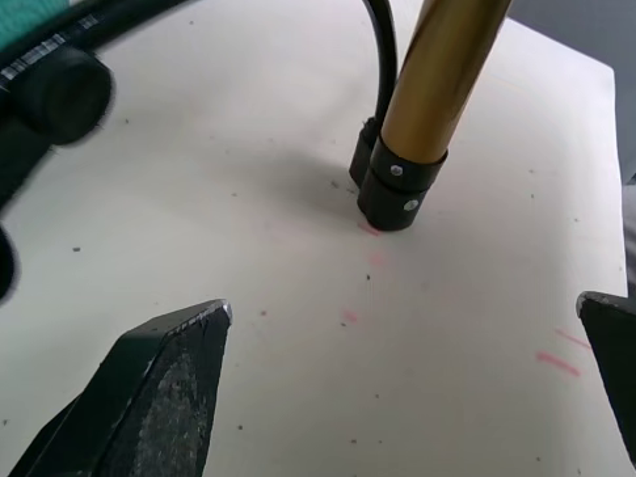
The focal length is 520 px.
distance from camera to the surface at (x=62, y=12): 10.1 centimeters
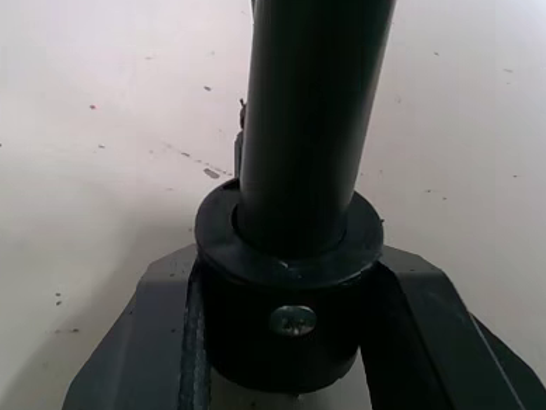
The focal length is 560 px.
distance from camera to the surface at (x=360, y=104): 6.7 centimeters
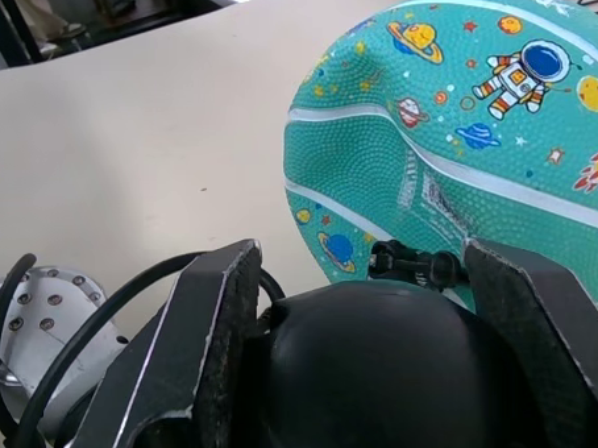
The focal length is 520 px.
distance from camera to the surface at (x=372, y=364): 6.7 centimeters
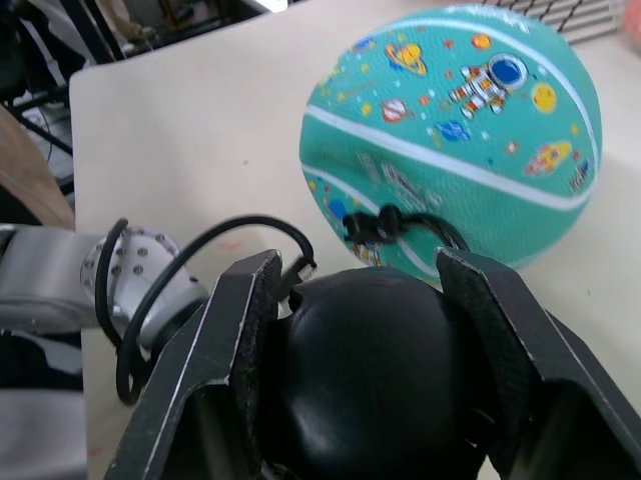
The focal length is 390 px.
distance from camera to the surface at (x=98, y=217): 37.0 centimeters
